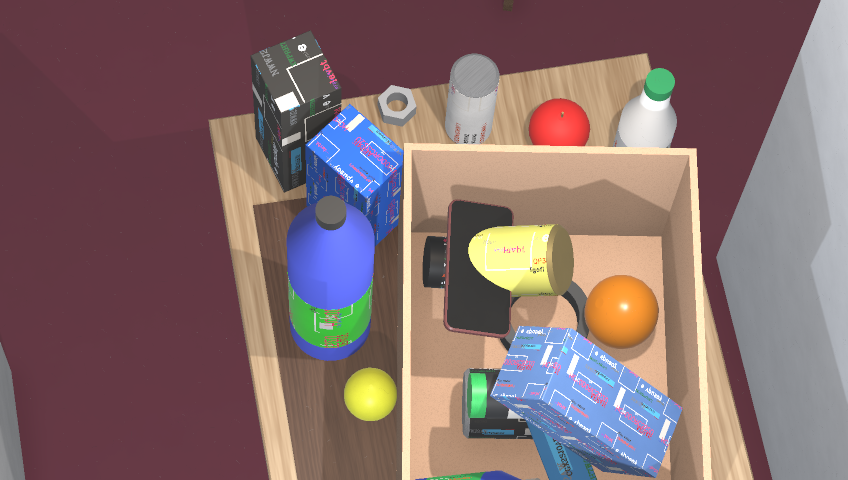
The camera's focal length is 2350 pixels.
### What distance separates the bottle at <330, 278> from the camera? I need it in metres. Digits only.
2.33

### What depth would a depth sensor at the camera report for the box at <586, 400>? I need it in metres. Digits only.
2.28

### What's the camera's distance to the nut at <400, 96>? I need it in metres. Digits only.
2.66

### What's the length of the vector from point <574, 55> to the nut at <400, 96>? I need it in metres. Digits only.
0.91

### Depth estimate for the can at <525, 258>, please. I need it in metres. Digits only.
2.41

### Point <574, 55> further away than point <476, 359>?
yes

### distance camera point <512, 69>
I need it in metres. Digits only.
3.51

